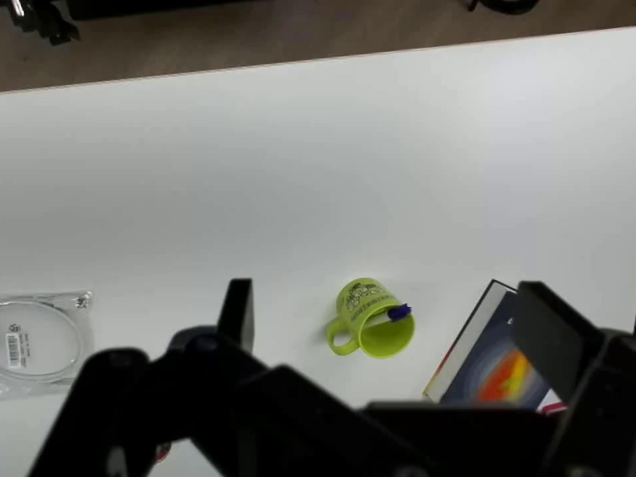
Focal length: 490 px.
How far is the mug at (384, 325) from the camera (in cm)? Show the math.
Physical size ≈ 11.8 cm
Edges: (335, 310), (412, 335)
Size in pixels = √((412 − 335)² + (335 − 310)²) = 81 px
Depth = focal length × physical size ÷ size in pixels = 490 × 11.8 ÷ 81 = 71.4 cm
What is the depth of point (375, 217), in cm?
72.1
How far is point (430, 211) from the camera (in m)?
0.74
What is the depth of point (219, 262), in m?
0.68
